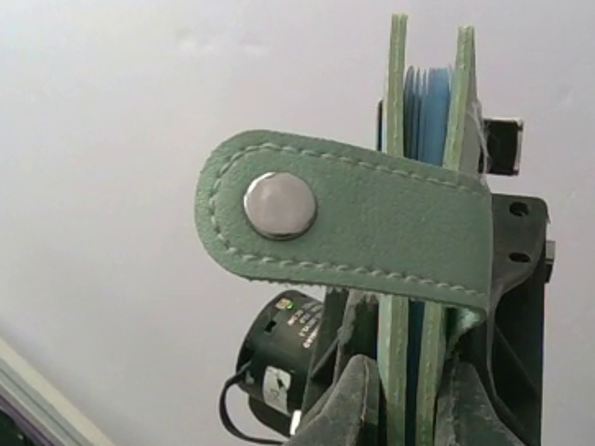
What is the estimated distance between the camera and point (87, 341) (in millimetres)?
804

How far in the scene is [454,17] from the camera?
69.7 centimetres

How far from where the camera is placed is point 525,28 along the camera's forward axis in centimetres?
68.1

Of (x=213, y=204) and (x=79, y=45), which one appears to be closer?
(x=213, y=204)

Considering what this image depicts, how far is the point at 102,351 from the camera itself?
0.801 metres

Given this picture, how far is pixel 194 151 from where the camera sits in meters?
0.766

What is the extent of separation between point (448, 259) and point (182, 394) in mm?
716

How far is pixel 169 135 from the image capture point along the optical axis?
77.2cm

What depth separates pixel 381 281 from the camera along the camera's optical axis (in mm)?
102

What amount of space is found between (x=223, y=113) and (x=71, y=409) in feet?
1.167

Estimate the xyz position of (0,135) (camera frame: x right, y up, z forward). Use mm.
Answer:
(-295, 86, 818)

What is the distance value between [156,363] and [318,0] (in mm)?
407

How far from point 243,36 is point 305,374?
19.77 inches

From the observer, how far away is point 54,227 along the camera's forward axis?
0.807 meters

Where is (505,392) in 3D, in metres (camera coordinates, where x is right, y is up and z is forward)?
(0.063, -0.052, 0.208)

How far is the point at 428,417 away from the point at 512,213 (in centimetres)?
15.3

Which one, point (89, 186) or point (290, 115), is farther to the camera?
point (89, 186)

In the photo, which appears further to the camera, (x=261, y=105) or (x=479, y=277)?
(x=261, y=105)

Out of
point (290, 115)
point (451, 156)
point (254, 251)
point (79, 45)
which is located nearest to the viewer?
point (254, 251)

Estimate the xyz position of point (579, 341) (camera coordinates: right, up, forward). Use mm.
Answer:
(285, -119, 678)

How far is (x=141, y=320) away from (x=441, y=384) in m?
0.691

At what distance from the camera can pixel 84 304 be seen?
80.3 cm

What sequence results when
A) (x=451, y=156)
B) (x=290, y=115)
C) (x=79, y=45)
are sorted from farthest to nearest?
(x=79, y=45) > (x=290, y=115) > (x=451, y=156)
